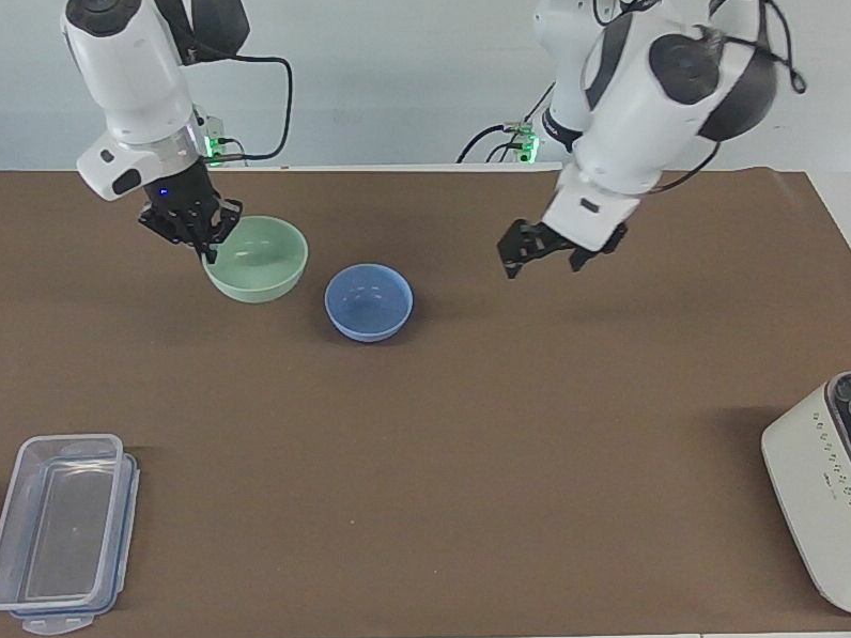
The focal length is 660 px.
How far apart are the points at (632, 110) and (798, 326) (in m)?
0.70
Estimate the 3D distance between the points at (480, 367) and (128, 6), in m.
0.68
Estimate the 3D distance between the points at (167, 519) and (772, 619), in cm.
77.0
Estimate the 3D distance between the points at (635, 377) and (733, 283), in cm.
28.0
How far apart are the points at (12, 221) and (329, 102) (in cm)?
97.2
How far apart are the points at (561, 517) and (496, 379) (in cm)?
21.7
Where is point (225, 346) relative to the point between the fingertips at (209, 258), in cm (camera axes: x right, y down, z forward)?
-1.2, 12.9, 14.8
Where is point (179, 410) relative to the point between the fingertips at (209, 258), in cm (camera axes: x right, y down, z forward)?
-6.4, 21.7, 8.4
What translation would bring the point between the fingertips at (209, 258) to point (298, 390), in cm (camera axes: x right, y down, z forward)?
10.7, 19.1, 10.8
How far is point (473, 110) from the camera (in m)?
1.93
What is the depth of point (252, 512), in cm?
87.2
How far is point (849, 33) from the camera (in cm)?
175.1
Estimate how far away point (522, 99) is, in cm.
189.4
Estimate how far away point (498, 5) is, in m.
1.65
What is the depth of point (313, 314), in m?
1.05
